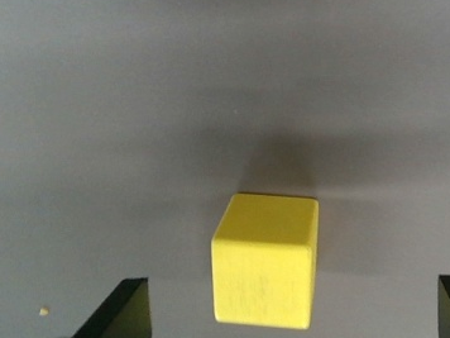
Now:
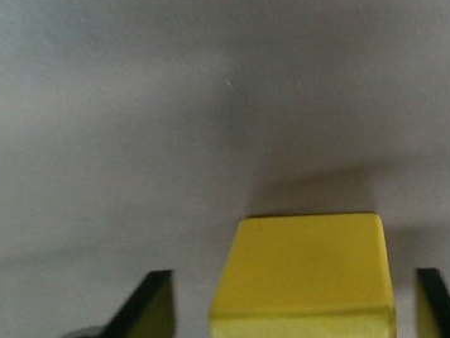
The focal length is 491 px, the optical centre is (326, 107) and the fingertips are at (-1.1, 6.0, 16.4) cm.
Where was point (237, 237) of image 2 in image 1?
[230, 202]
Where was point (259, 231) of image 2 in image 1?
[244, 200]
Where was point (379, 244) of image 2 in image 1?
[314, 218]
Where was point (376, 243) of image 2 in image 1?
[312, 214]
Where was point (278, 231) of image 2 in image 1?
[255, 201]
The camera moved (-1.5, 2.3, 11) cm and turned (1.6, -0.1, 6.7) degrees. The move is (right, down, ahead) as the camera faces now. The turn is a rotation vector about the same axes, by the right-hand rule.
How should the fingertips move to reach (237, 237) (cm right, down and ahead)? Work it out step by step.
Match in image 1: (230, 202)
Lens distortion: small, but the parallax is too slight for a reliable depth
Depth ≈ 15.9 cm
Right of the camera = (x - centre x) × depth / focal length = (237 - 326) × 15.9 / 491 = -2.9 cm
Down from the camera = (y - centre y) × depth / focal length = (237 - 107) × 15.9 / 491 = 4.2 cm
From the fingertips = (right, down, depth) - fingertips = (-2.9, 4.2, 15.9) - (-1.1, 6.0, 16.4) = (-1.8, -1.8, -0.5) cm
Between the fingers? no
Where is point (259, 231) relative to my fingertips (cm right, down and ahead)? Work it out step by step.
Match in image 1: (244, 200)
Lens distortion: small
Without the rotation = (244, 200) rotated by (-1.6, 0.1, -6.7) degrees = (257, 223)
Parallax in y = 223 - 231 = -8 px, too small to triangulate
Depth ≈ 16.1 cm
Right of the camera = (x - centre x) × depth / focal length = (259 - 326) × 16.1 / 491 = -2.2 cm
Down from the camera = (y - centre y) × depth / focal length = (231 - 107) × 16.1 / 491 = 4.1 cm
From the fingertips = (right, down, depth) - fingertips = (-2.2, 4.1, 16.1) - (-1.1, 6.0, 16.4) = (-1.1, -1.9, -0.3) cm
Between the fingers? no
